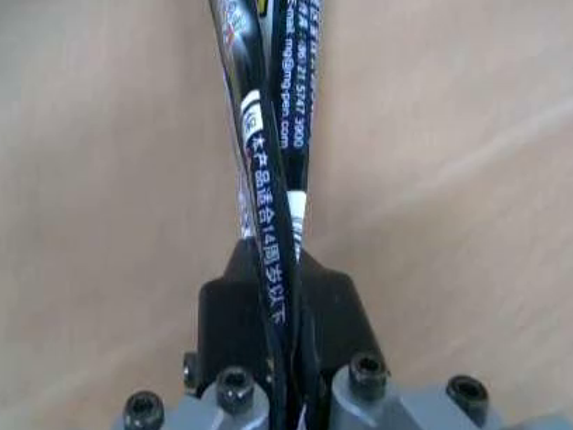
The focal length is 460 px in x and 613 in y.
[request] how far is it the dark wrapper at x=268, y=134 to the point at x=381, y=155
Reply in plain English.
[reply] I get 6.7 cm.
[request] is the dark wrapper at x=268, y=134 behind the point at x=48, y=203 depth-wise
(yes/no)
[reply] No.
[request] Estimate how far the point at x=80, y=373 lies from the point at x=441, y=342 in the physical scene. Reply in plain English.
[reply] The distance is about 12.4 cm.
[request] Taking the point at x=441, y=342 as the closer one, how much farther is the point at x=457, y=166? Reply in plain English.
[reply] About 2.3 cm further away.
